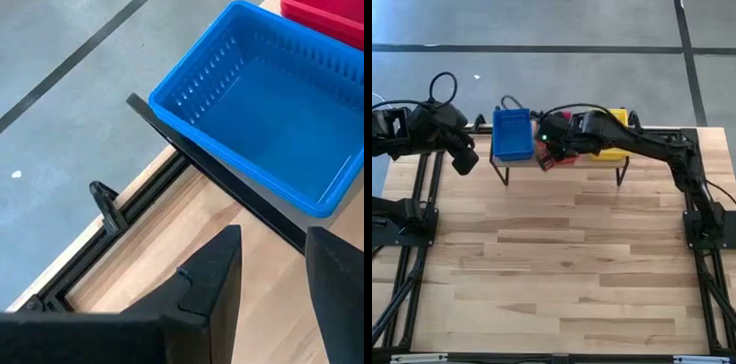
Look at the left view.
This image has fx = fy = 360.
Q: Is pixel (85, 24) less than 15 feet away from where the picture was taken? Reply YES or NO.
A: YES
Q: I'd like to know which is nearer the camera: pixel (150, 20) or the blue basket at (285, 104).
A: The blue basket at (285, 104)
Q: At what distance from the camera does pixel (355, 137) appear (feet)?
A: 1.3 feet
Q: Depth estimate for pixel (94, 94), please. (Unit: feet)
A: 5.8 feet
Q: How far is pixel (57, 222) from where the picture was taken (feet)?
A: 5.2 feet
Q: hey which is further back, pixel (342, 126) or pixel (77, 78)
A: Pixel (77, 78)
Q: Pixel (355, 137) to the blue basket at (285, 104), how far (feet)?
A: 0.3 feet
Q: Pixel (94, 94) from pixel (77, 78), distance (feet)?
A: 0.5 feet
